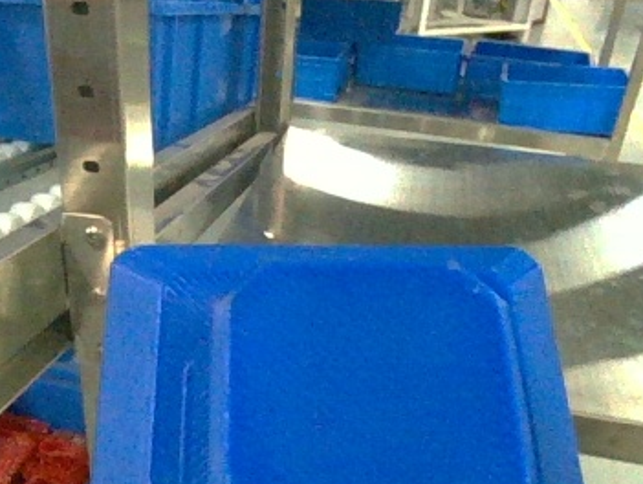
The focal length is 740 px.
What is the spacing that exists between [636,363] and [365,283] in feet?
2.012

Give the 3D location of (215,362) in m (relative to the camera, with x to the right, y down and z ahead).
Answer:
(-0.009, 0.010, 0.063)

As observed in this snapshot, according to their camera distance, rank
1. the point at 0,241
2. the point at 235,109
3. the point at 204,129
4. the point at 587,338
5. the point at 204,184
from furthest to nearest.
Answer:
the point at 235,109 > the point at 204,129 > the point at 204,184 > the point at 587,338 > the point at 0,241

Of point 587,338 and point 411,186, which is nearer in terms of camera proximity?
point 587,338

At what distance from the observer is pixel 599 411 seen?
55.6 cm

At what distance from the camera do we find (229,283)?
0.227ft

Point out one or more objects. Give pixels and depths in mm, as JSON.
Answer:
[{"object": "rack post", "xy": [103, 107], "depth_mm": 466}]

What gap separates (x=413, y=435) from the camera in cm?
6.2

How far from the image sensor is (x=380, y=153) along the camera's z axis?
1.067 metres

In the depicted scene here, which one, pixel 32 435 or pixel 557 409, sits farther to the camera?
pixel 32 435

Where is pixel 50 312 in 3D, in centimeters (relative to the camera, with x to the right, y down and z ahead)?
(-19.0, 4.9, 50.0)

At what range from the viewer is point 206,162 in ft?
2.937

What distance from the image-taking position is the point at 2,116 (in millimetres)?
863

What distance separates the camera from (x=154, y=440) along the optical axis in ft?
0.203

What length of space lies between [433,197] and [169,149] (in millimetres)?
334

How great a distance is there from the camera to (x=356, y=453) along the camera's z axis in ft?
0.197

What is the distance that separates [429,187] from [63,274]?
0.559 metres
